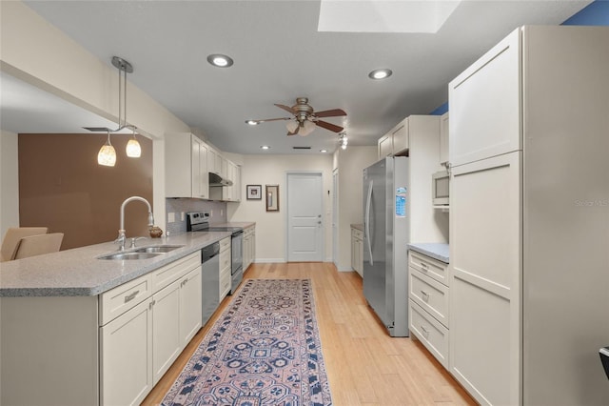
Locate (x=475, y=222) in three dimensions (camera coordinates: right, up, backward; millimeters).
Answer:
(1030, -118, -1598)

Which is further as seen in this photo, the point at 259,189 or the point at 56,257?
the point at 259,189

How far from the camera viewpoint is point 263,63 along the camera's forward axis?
2.11 meters

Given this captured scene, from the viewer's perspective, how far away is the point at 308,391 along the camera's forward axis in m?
1.83

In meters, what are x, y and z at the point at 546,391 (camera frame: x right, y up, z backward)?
(1.16, -0.90, -1.27)

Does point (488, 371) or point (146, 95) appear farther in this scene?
point (146, 95)

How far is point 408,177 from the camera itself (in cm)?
266

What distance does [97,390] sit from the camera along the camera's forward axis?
4.20 ft

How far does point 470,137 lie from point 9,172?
6424 millimetres

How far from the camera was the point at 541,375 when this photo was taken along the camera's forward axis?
1268mm

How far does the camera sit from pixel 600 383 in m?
1.27

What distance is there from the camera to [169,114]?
129 inches

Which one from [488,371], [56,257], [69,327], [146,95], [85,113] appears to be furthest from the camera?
[85,113]

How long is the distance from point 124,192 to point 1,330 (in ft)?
11.3

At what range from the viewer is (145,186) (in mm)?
4223

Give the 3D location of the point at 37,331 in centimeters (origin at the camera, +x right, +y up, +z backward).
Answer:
(-127, -61, -126)

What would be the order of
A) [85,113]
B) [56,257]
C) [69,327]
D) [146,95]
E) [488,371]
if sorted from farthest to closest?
[85,113]
[146,95]
[56,257]
[488,371]
[69,327]

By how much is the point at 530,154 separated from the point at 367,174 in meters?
2.00

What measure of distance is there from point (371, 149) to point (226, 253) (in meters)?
3.37

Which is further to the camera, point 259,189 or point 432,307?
point 259,189

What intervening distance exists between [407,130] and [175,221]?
3.02 meters

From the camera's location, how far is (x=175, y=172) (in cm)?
319

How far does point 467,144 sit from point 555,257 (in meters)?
0.76
